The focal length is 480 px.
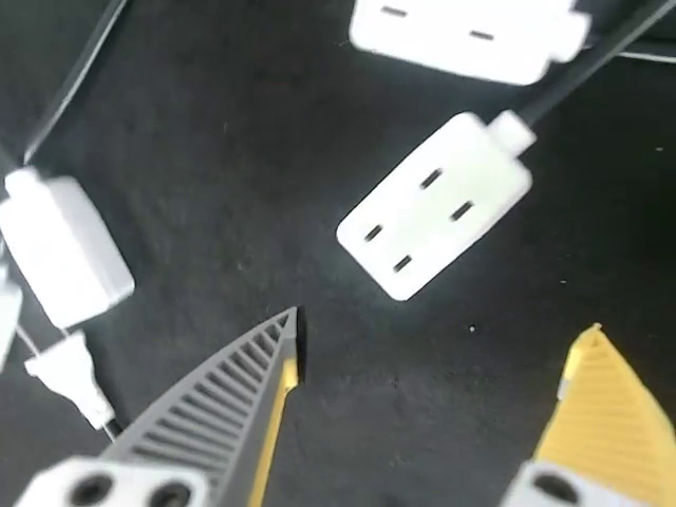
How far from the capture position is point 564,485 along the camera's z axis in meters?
0.07

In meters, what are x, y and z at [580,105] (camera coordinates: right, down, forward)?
(0.069, -0.039, 0.131)

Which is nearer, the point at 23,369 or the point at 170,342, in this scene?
the point at 170,342

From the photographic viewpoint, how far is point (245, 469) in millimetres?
83

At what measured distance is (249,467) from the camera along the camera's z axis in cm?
8.5

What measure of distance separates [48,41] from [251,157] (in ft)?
0.31

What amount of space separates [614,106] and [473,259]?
5.6 centimetres

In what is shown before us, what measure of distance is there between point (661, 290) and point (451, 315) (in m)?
0.06

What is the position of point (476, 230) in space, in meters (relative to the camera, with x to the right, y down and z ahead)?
(0.042, -0.005, 0.136)

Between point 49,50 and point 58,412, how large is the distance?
167mm

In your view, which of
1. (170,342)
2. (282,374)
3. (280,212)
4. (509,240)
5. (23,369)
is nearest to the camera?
(282,374)

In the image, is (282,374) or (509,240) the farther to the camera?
(509,240)

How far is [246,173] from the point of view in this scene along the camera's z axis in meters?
0.17

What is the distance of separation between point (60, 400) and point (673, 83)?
10.68 inches

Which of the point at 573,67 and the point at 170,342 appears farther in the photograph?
the point at 170,342

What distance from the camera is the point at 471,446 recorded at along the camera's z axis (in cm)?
16.8

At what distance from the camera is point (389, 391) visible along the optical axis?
173 millimetres

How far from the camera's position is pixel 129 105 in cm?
17.9

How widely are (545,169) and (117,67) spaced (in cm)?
15.1

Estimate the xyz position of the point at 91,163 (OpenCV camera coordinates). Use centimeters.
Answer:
(-9.4, -3.4, 19.2)

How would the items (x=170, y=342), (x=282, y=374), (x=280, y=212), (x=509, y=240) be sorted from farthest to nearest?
(x=170, y=342) → (x=280, y=212) → (x=509, y=240) → (x=282, y=374)

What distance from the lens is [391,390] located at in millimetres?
173

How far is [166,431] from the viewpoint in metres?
0.09
